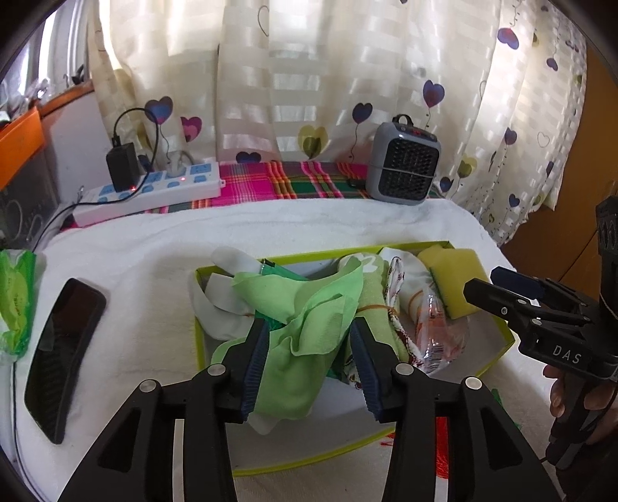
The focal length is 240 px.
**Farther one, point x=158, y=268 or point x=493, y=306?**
point x=158, y=268

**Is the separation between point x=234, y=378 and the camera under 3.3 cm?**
no

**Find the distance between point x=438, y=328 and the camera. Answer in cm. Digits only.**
16.0

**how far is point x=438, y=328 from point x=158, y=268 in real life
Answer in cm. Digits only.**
26.1

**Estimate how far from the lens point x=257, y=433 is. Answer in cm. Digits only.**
12.7

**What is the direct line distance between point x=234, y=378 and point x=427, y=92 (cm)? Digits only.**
56.3

